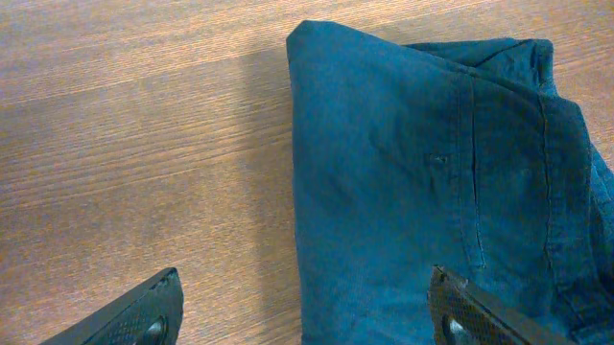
Q: The large dark navy-blue fabric garment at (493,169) is to the right of the end effector, true?
A: yes
Q: Along the approach axis only, how far from the fingertips to the large dark navy-blue fabric garment (inches)?
A: 6.0 in
